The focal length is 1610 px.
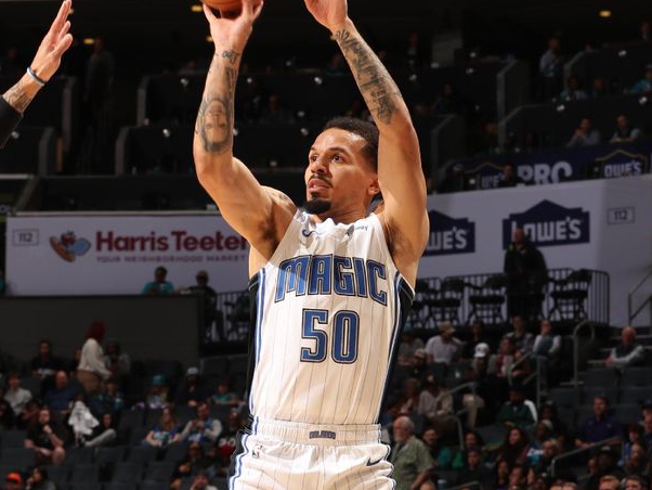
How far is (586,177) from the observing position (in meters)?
28.7

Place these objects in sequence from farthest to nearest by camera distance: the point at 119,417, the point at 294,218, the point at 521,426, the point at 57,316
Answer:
1. the point at 57,316
2. the point at 119,417
3. the point at 521,426
4. the point at 294,218

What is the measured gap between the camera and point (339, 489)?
633 cm

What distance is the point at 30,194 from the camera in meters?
32.7

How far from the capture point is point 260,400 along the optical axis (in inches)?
256

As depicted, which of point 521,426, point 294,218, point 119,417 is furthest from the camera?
point 119,417

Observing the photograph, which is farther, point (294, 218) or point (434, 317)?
point (434, 317)

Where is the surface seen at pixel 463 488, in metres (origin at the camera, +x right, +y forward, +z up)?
(1.58, 18.57, -2.81)

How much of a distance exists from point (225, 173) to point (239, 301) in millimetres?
22547

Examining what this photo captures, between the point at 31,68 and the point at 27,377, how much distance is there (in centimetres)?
2023

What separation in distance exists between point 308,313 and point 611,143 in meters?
23.0

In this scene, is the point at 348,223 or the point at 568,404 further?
the point at 568,404

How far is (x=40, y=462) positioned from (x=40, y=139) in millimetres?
12202

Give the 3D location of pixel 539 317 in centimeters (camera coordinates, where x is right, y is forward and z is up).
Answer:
(361, 2711, -122)

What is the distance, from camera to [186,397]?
2573 centimetres

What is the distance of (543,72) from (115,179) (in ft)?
30.5

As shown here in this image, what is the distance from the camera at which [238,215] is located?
6520mm

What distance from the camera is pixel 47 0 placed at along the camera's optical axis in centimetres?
3785

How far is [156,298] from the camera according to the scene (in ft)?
96.8

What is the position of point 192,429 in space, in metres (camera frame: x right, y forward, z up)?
(-1.95, 23.51, -2.70)

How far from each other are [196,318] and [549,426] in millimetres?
10914

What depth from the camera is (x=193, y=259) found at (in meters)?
30.8

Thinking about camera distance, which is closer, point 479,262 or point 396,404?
point 396,404
